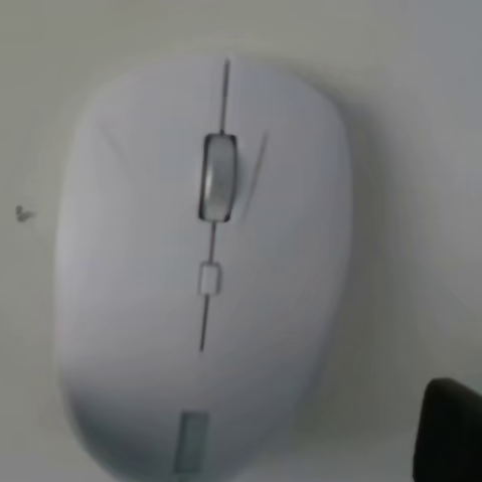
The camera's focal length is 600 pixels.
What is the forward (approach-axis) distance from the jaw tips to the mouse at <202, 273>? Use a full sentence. The remaining forward travel before the fingers are even with the mouse at <202, 273> is 0.7 inches.
